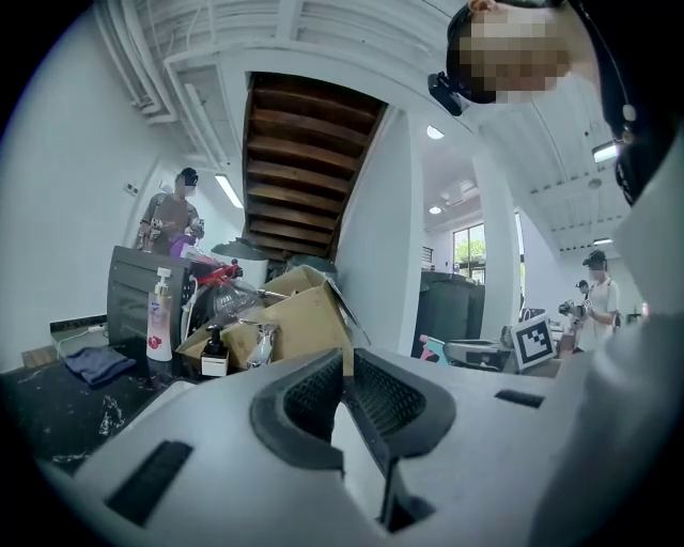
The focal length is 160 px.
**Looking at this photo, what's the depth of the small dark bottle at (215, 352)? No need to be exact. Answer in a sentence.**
The estimated depth of the small dark bottle at (215, 352) from the camera is 0.3 m.

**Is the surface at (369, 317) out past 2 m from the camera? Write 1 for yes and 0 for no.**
0

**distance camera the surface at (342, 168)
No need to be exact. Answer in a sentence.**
Seen from the camera, the surface at (342, 168) lies at a depth of 1.5 m.

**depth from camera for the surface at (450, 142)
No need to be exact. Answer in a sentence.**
Looking through the camera, the surface at (450, 142) is about 2.9 m away.

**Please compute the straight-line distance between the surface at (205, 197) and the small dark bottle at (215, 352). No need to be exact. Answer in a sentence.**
The direct distance between the surface at (205, 197) and the small dark bottle at (215, 352) works out to 3.1 m.

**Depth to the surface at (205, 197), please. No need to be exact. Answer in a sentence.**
The surface at (205, 197) sits 2.1 m from the camera.

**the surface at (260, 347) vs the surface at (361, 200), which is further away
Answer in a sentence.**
Depth comparison of the surface at (260, 347) and the surface at (361, 200): the farther is the surface at (361, 200).

